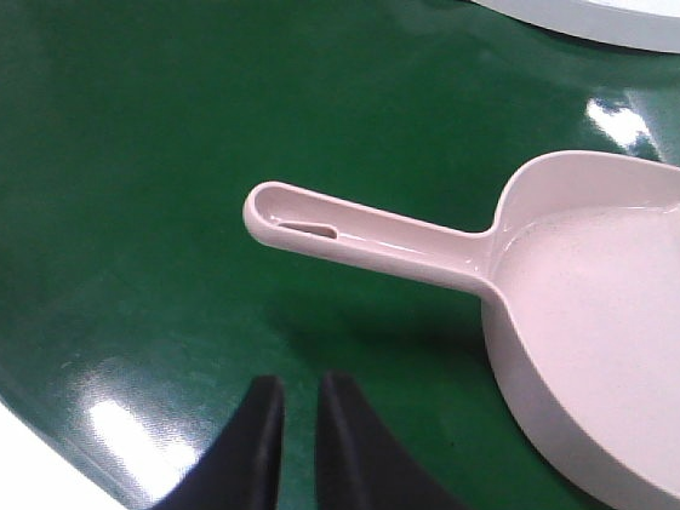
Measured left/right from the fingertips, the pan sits 6.9 inches right.
